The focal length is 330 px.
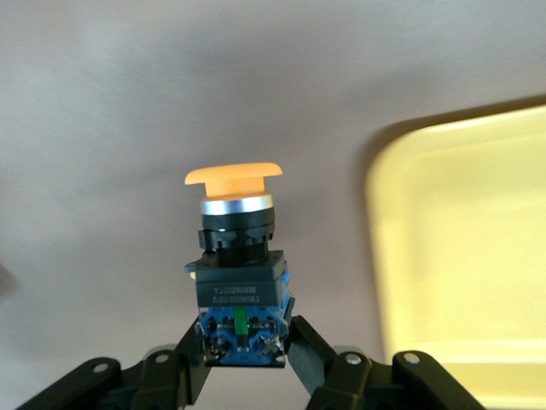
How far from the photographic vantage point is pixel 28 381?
18.92 inches

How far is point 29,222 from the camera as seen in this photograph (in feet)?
1.041

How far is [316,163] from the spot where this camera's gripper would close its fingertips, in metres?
0.121

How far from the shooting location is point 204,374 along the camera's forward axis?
13.4 cm

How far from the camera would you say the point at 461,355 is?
1.007 ft

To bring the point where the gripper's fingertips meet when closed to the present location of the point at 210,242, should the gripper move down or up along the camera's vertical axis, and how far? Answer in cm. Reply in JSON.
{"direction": "up", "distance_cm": 4.6}

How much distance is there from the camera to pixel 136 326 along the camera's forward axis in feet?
1.217

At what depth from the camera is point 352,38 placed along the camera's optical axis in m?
0.191

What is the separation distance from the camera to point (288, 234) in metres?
0.269

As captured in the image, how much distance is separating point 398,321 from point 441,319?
0.131 ft

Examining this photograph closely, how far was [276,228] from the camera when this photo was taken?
268 millimetres

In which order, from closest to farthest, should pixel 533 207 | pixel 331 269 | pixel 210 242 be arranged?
pixel 210 242
pixel 533 207
pixel 331 269

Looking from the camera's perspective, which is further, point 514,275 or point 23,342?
point 23,342

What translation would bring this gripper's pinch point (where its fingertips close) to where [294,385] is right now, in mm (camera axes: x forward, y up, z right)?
(208, -144, 33)

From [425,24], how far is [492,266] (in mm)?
185

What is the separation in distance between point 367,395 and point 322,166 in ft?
0.521

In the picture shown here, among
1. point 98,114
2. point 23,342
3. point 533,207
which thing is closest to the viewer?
point 533,207

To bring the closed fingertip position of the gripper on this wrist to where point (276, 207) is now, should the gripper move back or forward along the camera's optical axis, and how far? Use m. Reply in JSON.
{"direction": "forward", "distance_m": 0.094}

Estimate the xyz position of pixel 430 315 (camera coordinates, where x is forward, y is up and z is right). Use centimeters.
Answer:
(28.8, -9.6, 13.6)

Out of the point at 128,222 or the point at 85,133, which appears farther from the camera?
the point at 128,222

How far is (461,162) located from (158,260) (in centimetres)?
26.5

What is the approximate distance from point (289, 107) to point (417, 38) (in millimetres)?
84

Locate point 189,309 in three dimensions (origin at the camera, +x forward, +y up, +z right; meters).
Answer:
(0.339, -0.106, -0.088)

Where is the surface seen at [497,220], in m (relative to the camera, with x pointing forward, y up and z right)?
(0.233, -0.010, 0.159)

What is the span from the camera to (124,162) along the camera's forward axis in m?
0.263

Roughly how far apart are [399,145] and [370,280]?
126 mm
